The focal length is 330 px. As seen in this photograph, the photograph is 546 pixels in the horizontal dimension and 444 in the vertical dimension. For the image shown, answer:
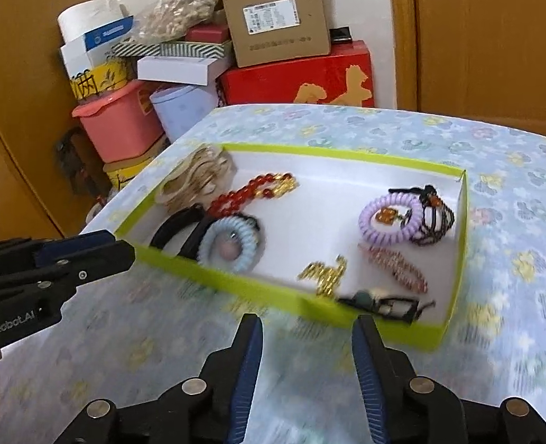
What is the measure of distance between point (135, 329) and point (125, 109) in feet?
2.45

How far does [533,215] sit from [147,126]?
0.93 m

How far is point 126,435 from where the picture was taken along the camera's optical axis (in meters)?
0.06

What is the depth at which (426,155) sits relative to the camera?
12.21 inches

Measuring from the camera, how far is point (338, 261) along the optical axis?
0.771 feet

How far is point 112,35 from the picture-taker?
0.77m

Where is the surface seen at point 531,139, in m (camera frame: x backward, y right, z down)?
(-0.295, 0.310, -0.107)

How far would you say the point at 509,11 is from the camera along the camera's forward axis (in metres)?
0.60

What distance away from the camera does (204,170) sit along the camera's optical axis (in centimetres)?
31.1

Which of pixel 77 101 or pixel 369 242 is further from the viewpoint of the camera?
pixel 77 101

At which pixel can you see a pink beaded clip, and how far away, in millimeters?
[395,265], 215 millimeters

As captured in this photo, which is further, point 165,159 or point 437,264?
point 165,159

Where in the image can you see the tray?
(381, 329)

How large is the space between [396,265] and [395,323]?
6.8 cm

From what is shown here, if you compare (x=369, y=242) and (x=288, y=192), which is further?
(x=288, y=192)

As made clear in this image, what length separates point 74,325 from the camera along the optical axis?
249 mm

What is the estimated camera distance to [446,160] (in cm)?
29.7

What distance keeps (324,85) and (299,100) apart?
79 millimetres

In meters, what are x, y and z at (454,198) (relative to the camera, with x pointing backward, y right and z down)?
(-0.246, 0.153, -0.022)
